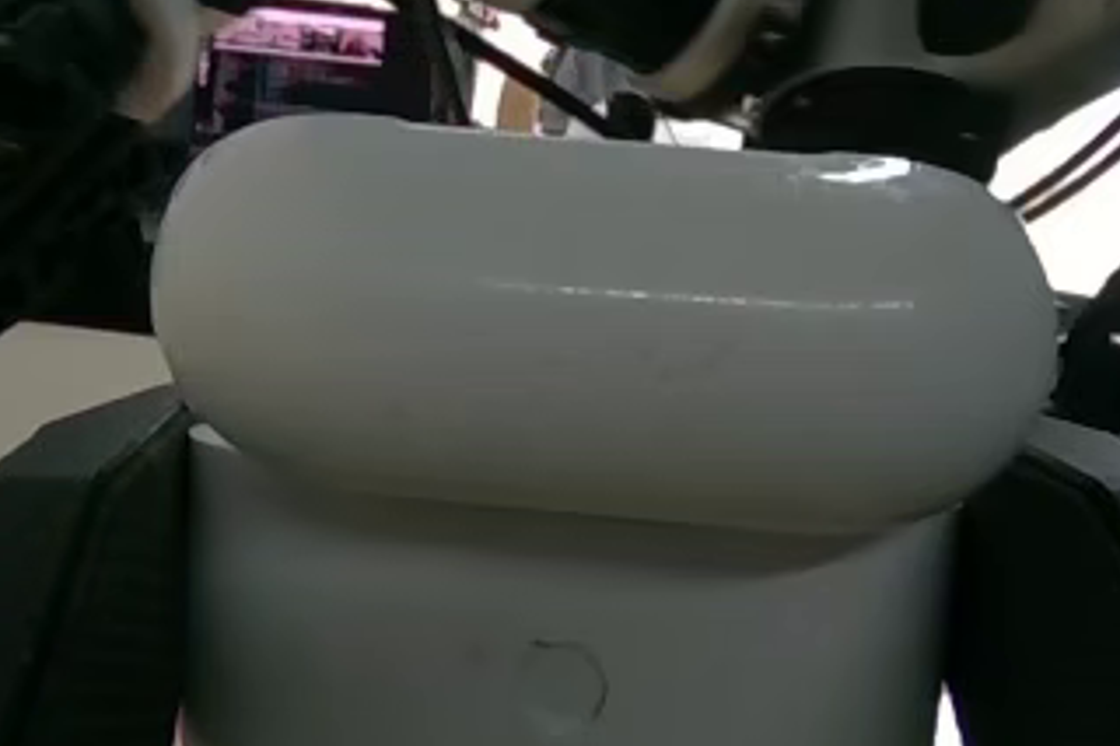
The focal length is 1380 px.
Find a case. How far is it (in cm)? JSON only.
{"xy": [586, 534], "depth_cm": 8.3}
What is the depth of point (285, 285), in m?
0.08
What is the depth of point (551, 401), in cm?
7.5
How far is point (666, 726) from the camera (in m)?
0.08
